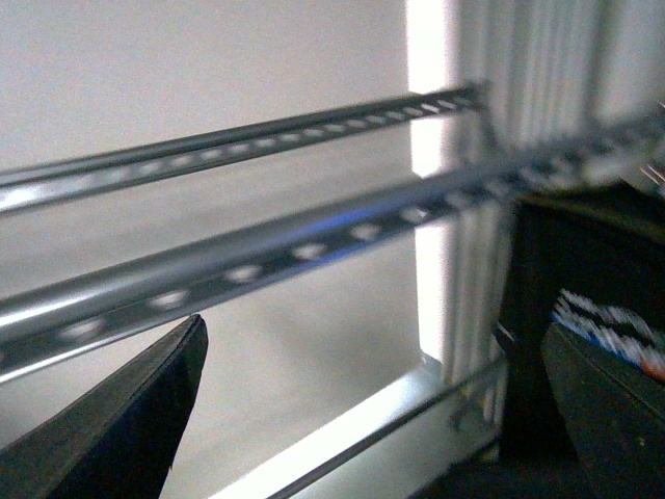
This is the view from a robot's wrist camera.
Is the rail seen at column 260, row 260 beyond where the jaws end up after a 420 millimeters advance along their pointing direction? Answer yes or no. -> No
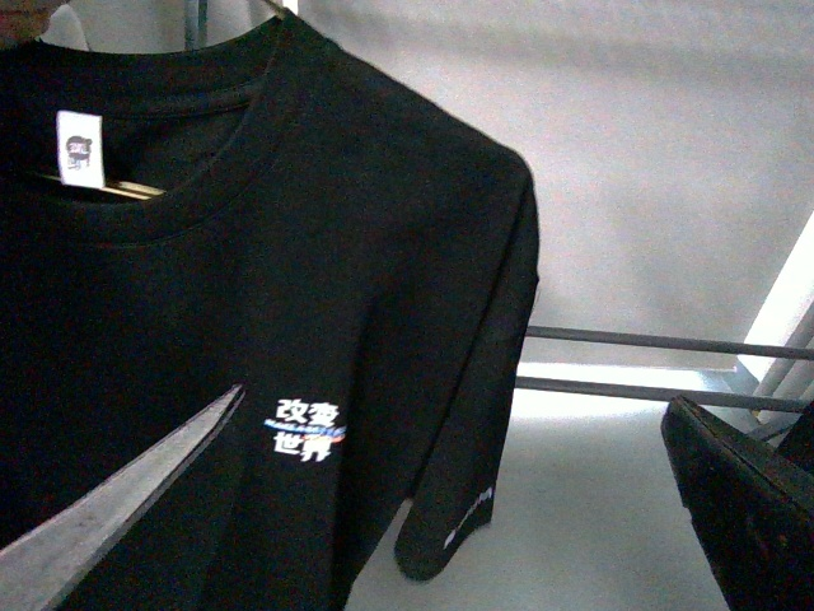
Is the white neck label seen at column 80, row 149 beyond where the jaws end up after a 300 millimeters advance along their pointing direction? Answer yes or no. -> No
